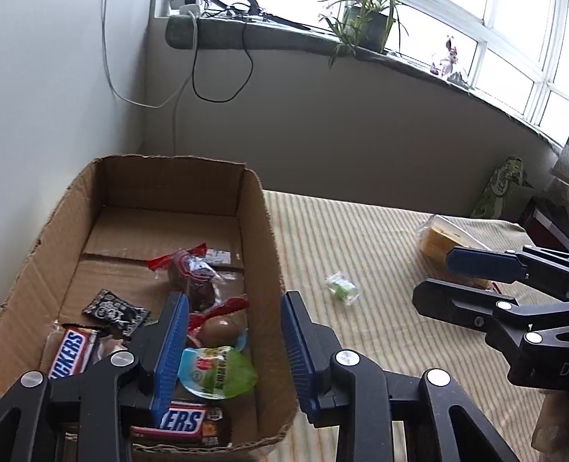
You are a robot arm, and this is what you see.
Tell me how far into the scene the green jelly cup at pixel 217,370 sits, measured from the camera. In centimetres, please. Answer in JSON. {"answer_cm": 17.6}
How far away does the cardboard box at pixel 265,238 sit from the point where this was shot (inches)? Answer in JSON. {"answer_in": 9.6}
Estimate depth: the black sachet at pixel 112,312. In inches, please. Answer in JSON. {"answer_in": 7.8}
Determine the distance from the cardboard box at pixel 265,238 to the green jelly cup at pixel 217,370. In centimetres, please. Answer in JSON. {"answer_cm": 10.9}
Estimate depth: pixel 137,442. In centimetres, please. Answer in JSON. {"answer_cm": 13.2}
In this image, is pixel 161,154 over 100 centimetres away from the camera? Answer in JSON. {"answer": false}
